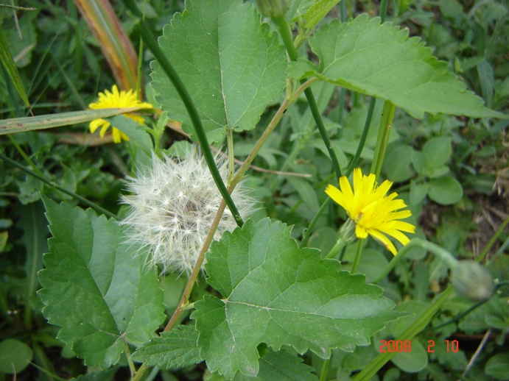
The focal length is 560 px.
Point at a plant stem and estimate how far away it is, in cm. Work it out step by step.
Position in the image: (222, 204)
Opposite edges: (164, 330), (308, 81)
Apparent span = √((308 - 164)² + (330 - 81)²) = 288 px
True span ≈ 9.5 cm
Distance from the camera = focal length × true span / apparent span = 560 × 9.5 / 288 = 18.5 cm
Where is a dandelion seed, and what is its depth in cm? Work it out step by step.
Position in the image: (180, 209)
Opposite edges: (141, 244), (227, 163)
Apparent span = √((227 - 141)² + (244 - 163)²) = 118 px
True span ≈ 4.5 cm
Distance from the camera = focal length × true span / apparent span = 560 × 4.5 / 118 = 21.4 cm
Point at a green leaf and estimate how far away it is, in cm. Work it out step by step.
Position in the image: (97, 285)
Opposite edges: (63, 203), (122, 350)
Apparent span = √((122 - 63)² + (350 - 203)²) = 158 px
True span ≈ 5.6 cm
Distance from the camera = focal length × true span / apparent span = 560 × 5.6 / 158 = 19.8 cm
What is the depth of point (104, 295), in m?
0.202
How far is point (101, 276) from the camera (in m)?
0.202
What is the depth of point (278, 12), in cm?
14.7
